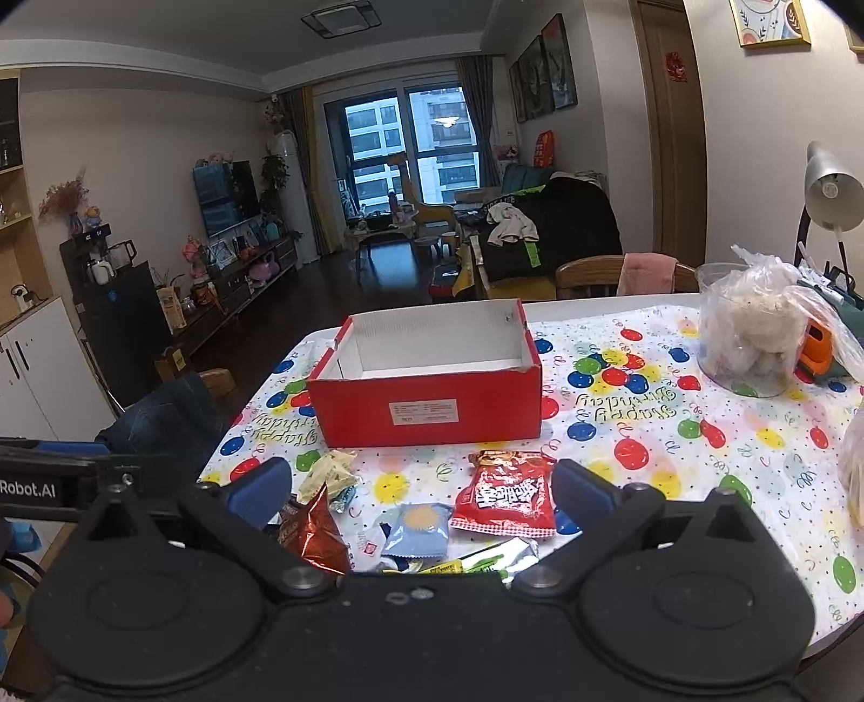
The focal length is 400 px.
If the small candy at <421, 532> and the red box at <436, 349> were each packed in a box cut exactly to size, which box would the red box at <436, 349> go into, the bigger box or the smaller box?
the bigger box
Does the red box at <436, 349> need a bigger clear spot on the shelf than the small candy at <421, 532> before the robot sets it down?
yes
